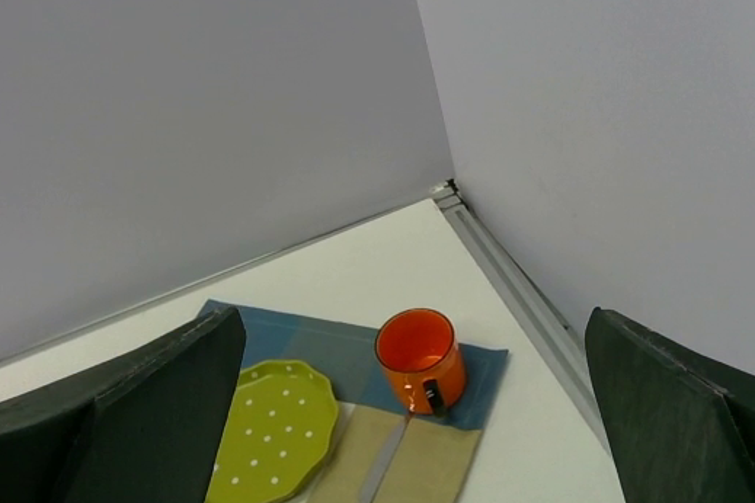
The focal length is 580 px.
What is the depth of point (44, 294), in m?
0.871
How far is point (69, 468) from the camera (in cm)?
7.6
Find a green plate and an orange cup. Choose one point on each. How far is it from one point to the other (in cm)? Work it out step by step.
Green plate: pixel (274, 449), depth ≈ 63.6 cm
Orange cup: pixel (419, 337), depth ≈ 64.9 cm
Gap across the image ≈ 20.4 cm
Depth gap = 64.9 - 63.6 = 1.3 cm
Straight-line distance = √(gap across the image² + depth gap²) = √(20.4² + 1.3²) = 20.4 cm
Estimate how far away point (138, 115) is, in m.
0.766
